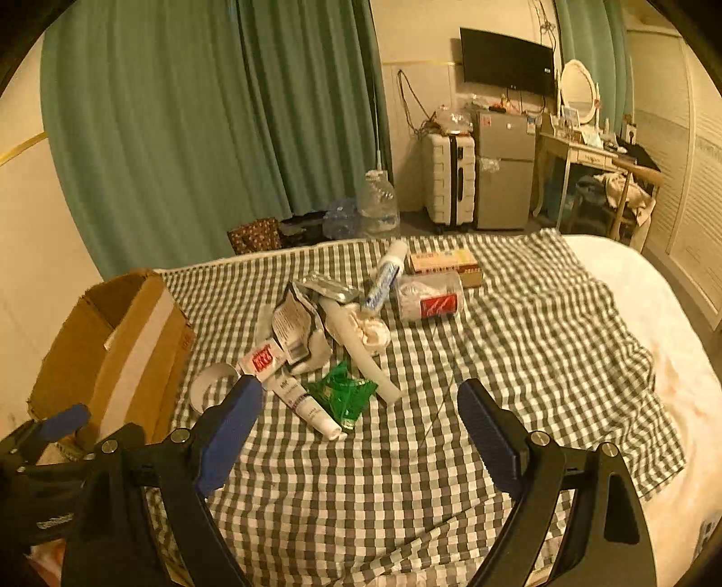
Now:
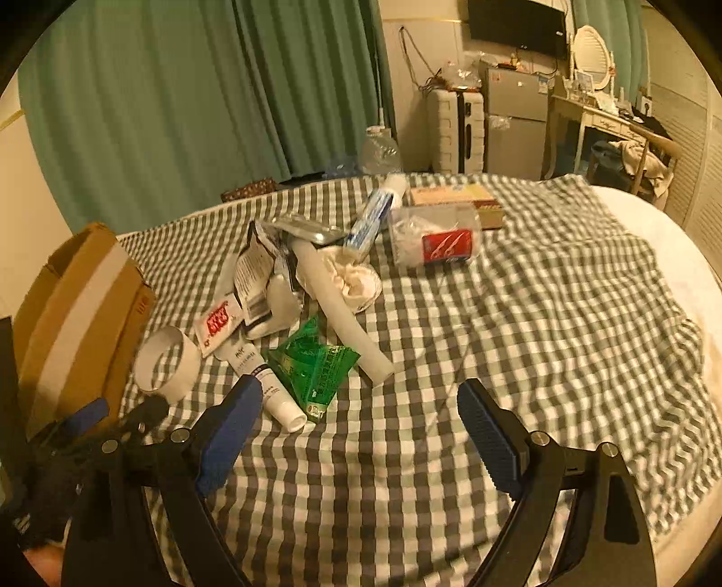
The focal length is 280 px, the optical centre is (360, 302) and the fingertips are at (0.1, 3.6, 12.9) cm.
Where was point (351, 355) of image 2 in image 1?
[372, 385]
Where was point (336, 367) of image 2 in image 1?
[362, 394]
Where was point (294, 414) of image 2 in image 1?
[333, 427]
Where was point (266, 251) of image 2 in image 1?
[303, 307]
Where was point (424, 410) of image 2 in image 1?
[423, 420]
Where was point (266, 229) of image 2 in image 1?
[300, 288]
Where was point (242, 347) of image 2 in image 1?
[286, 380]
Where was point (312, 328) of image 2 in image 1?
[344, 367]
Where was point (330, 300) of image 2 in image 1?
[353, 345]
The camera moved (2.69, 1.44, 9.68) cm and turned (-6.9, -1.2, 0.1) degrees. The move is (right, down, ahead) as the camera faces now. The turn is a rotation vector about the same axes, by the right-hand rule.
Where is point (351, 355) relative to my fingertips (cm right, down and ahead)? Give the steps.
Match in image 1: (372, 385)
Lens distortion: small
Without the rotation = (372, 385) rotated by (6.9, 1.2, -0.1) degrees = (378, 349)
Shift in x = 378 - 351 = 27 px
Pixels from centre = 378 - 360 = 18 px
Depth = (focal length * move right - pixels from centre * move ahead) / shift = (280 * 2.69 - 18 * 9.68) / 27 = (753.2 - 174.24) / 27 = 578.96 / 27 = 21.4 cm
Right of the camera = (x - centre x) * depth / focal length = (351 - 360) * 21.4 / 280 = -0.7 cm
Down from the camera = (y - centre y) * depth / focal length = (355 - 302) * 21.4 / 280 = 4.1 cm
From the fingertips = (right, down, depth) - fingertips = (-0.7, 4.1, 21.4) - (0.1, 3.6, 12.9) = (-0.8, 0.5, 8.5) cm
Is that point where the fingertips would close? no
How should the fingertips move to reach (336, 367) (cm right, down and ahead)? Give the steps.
Match in image 1: (362, 394)
Lens distortion: small
Without the rotation = (362, 394) rotated by (6.9, 1.2, -0.1) degrees = (368, 358)
Shift in x = 368 - 336 = 32 px
Pixels from centre = 368 - 360 = 8 px
Depth = (focal length * move right - pixels from centre * move ahead) / shift = (280 * 2.69 - 8 * 9.68) / 32 = (753.2 - 77.44) / 32 = 675.76 / 32 = 21.1 cm
Right of the camera = (x - centre x) * depth / focal length = (336 - 360) * 21.1 / 280 = -1.8 cm
Down from the camera = (y - centre y) * depth / focal length = (367 - 302) * 21.1 / 280 = 4.9 cm
From the fingertips = (right, down, depth) - fingertips = (-1.8, 4.9, 21.1) - (0.1, 3.6, 12.9) = (-1.9, 1.3, 8.2) cm
Is that point where the fingertips would close? no
